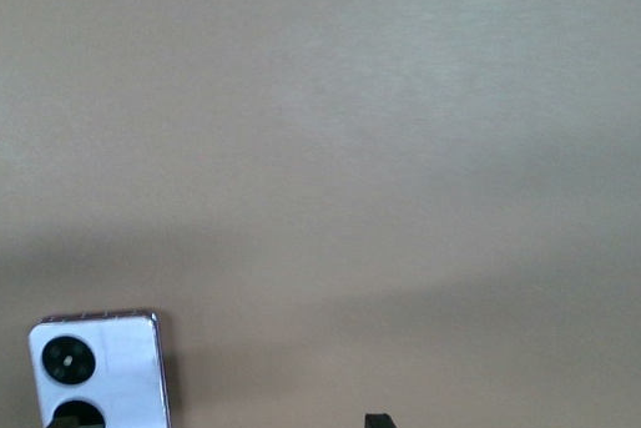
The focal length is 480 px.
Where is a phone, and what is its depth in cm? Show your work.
Position in the image: (100, 381)
Endpoints: (36, 390), (164, 377)
Size in pixels = √((164 - 36)² + (390 - 377)²) = 129 px
Physical size ≈ 7.4 cm
Distance from the camera = focal length · physical size / size in pixels = 480 · 7.4 / 129 = 27.5 cm
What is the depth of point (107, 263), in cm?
28.2
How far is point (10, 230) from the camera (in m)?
0.28
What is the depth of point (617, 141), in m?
0.27
